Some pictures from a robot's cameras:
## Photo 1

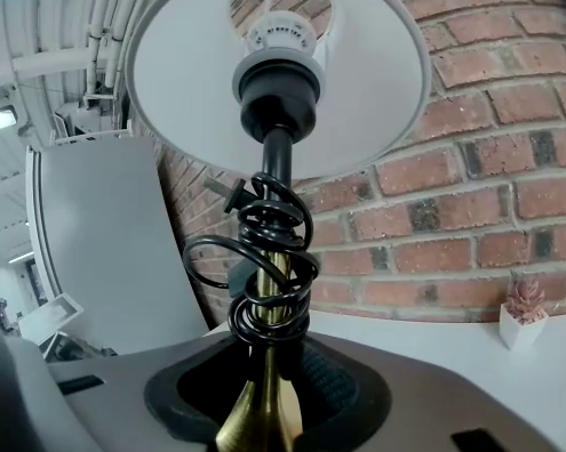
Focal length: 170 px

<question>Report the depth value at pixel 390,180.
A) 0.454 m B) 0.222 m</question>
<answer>B) 0.222 m</answer>
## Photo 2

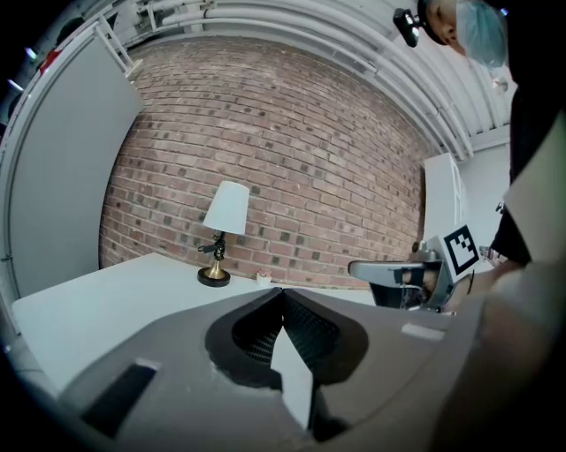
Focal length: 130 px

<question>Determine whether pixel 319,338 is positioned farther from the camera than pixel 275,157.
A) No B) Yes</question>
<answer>A) No</answer>
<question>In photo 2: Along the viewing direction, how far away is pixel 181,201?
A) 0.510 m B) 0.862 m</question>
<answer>A) 0.510 m</answer>
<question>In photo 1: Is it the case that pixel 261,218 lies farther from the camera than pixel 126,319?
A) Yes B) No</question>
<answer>B) No</answer>
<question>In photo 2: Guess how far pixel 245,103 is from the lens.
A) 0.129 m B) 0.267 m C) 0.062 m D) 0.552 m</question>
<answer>D) 0.552 m</answer>
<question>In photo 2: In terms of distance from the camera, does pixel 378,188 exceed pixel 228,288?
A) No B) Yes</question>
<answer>B) Yes</answer>
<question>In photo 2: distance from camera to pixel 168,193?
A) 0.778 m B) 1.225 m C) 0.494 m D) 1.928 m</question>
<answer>C) 0.494 m</answer>
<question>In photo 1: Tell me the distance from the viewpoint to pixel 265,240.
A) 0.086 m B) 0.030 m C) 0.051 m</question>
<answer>A) 0.086 m</answer>
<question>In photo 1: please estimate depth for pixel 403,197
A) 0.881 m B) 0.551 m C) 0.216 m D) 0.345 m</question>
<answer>C) 0.216 m</answer>
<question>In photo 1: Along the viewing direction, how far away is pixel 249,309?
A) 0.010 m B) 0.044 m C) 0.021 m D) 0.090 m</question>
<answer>D) 0.090 m</answer>
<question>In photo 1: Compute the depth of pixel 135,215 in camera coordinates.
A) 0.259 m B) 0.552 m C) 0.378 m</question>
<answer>B) 0.552 m</answer>
